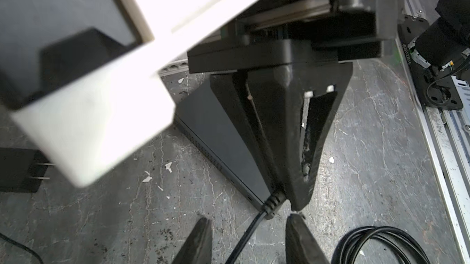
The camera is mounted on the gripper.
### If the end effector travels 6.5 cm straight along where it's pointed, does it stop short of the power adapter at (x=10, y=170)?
yes

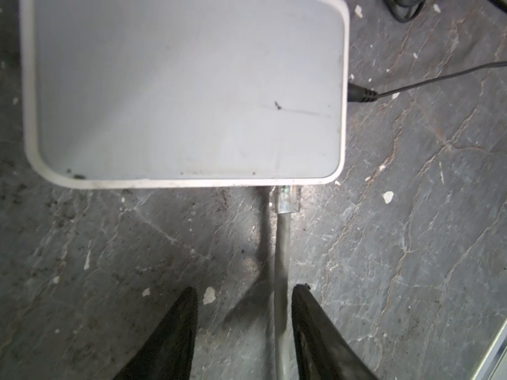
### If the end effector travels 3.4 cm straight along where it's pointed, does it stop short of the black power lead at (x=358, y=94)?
yes

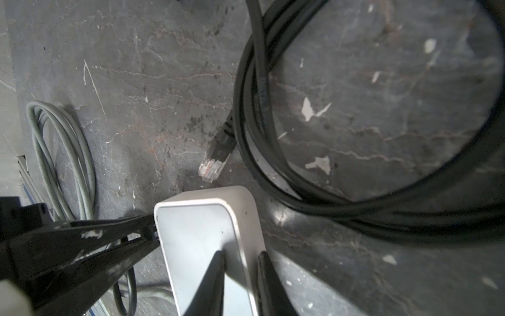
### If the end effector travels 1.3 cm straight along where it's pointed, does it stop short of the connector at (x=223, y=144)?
yes

